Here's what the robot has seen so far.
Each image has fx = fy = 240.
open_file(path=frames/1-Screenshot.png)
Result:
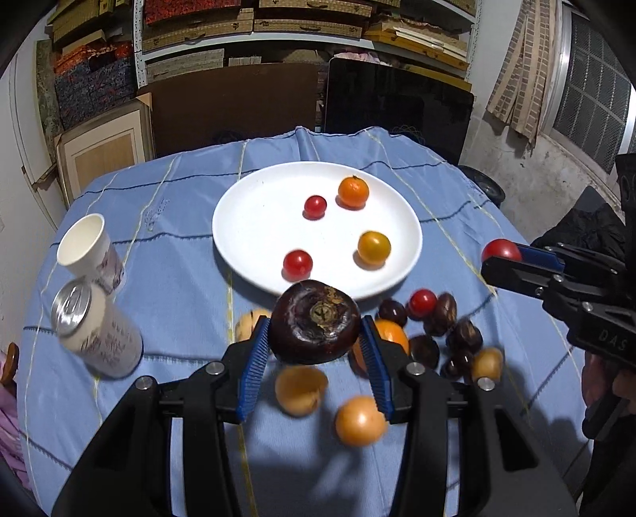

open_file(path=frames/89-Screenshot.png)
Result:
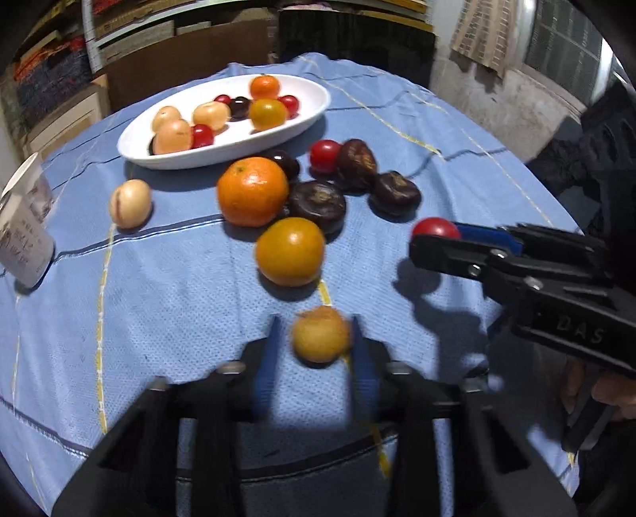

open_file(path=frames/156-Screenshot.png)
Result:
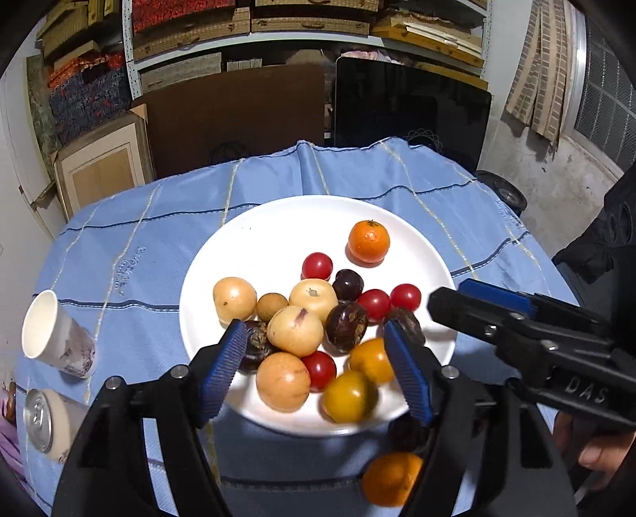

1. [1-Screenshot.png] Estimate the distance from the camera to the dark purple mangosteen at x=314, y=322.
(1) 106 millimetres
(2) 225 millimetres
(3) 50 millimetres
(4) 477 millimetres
1
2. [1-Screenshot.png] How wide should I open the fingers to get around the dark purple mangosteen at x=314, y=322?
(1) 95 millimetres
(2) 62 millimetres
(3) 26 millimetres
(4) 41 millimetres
4
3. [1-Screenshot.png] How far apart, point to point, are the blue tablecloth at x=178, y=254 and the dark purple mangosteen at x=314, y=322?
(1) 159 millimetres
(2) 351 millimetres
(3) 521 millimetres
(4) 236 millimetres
4
